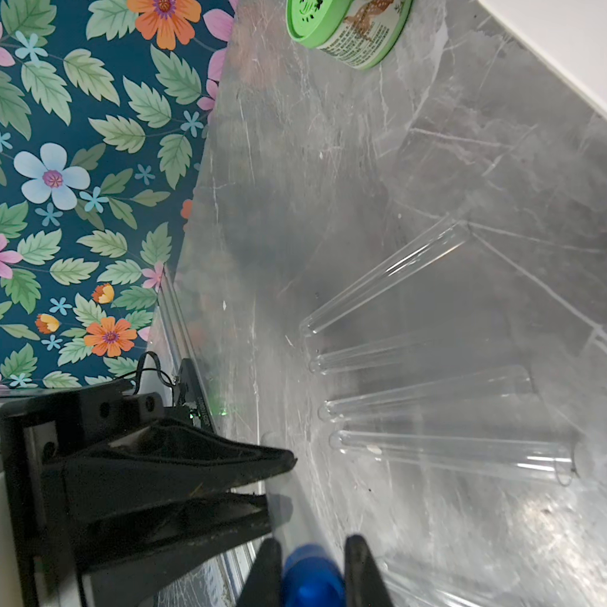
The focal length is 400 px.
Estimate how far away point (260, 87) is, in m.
0.41
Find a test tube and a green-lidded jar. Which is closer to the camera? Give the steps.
Test tube: pixel (505, 381), depth ~ 17.9 cm
Green-lidded jar: pixel (349, 23), depth ~ 22.9 cm
Compare the depths: 17.9 < 22.9
Closer to the camera: test tube
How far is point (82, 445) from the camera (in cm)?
17.1
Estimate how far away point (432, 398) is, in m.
0.21
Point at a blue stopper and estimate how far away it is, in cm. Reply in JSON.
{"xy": [313, 606], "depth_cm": 8.0}
